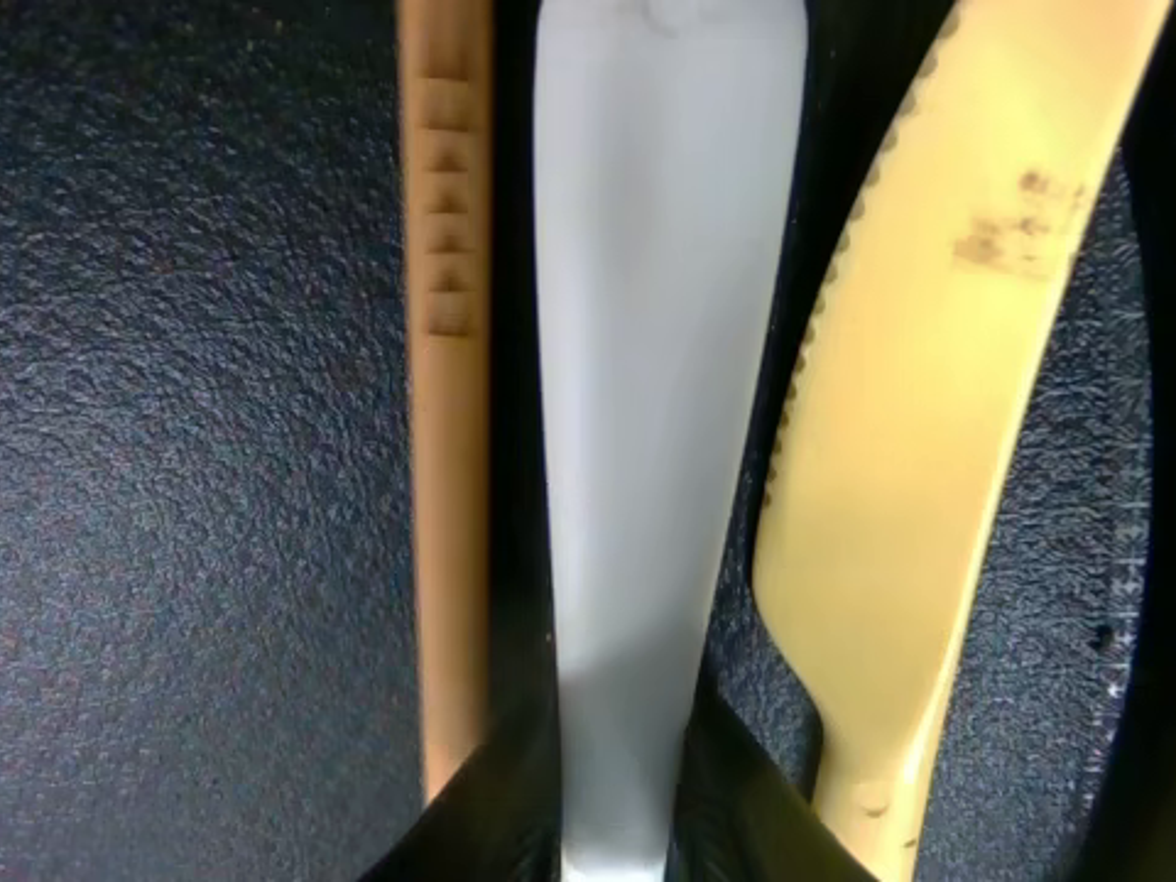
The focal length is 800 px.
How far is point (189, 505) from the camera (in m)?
0.10
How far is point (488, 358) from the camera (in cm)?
8.3
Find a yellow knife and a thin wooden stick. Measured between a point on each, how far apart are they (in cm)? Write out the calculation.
Yellow knife: pixel (946, 368), depth ≈ 7.5 cm
Thin wooden stick: pixel (442, 368), depth ≈ 8.2 cm
Gap across the image ≈ 4.9 cm
Depth gap = 8.2 - 7.5 = 0.7 cm
Straight-line distance = √(gap across the image² + depth gap²) = √(4.9² + 0.7²) = 4.9 cm
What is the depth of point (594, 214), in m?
0.07
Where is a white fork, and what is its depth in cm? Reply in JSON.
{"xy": [662, 368], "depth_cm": 7.6}
